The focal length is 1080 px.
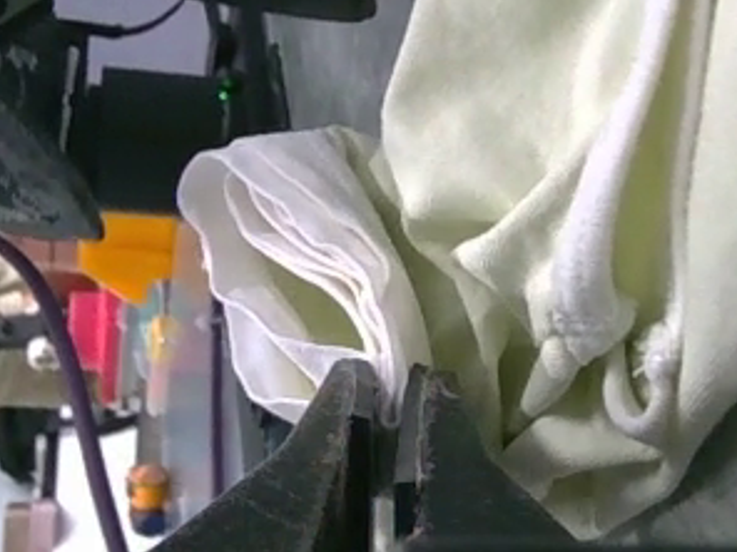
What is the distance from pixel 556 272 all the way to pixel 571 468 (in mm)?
30

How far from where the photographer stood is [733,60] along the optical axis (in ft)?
0.310

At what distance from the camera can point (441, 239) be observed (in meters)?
0.151

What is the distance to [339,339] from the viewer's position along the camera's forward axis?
0.525 feet

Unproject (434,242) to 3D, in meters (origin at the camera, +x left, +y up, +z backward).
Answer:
(-0.010, 0.005, -0.152)

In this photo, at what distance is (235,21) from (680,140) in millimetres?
424

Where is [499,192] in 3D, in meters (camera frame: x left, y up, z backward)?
(-0.017, 0.011, -0.140)

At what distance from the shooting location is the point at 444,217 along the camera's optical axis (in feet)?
0.488

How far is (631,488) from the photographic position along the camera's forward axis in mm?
129

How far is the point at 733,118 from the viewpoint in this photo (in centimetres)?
9.5

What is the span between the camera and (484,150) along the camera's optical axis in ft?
0.460

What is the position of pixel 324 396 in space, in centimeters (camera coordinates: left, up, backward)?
(0.5, -1.5, -13.4)

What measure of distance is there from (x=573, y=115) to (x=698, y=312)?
0.095 feet

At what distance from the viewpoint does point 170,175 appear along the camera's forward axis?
0.446m

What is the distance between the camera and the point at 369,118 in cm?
29.0
